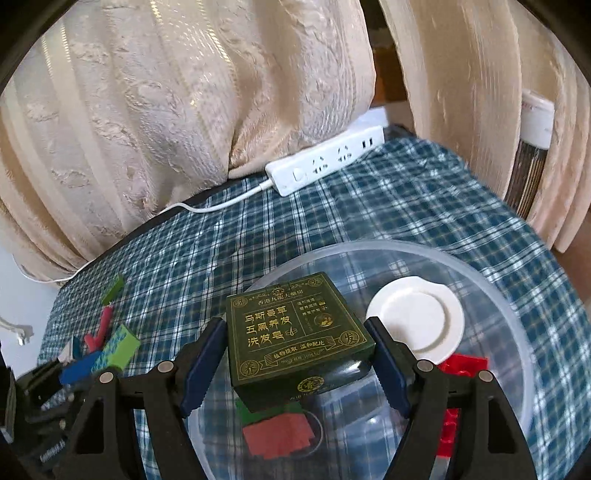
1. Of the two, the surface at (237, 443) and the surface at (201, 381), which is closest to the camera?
surface at (201, 381)
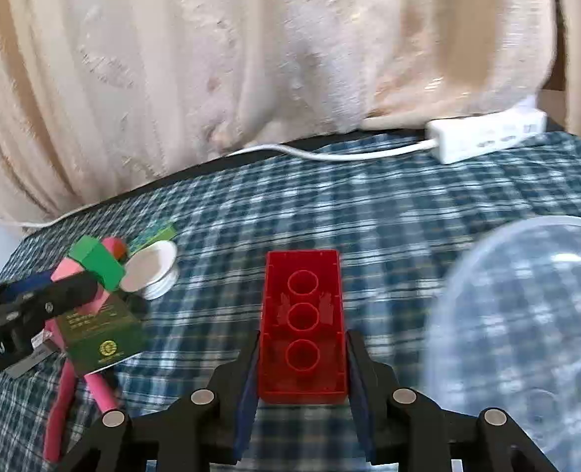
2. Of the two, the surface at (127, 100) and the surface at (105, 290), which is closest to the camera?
surface at (105, 290)
